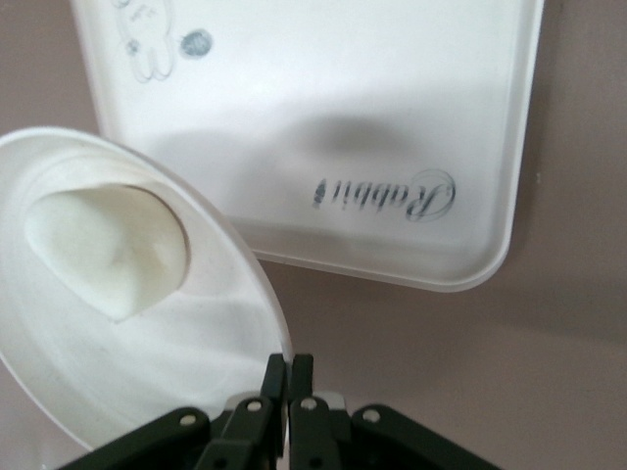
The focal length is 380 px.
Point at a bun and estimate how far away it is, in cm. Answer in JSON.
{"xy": [108, 250], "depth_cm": 15.7}
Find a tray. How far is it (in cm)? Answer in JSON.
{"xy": [372, 107], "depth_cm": 21.1}
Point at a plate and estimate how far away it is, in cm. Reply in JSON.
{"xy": [211, 378], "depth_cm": 21.0}
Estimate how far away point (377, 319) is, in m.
0.259
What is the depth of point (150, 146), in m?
0.301
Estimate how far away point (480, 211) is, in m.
0.200
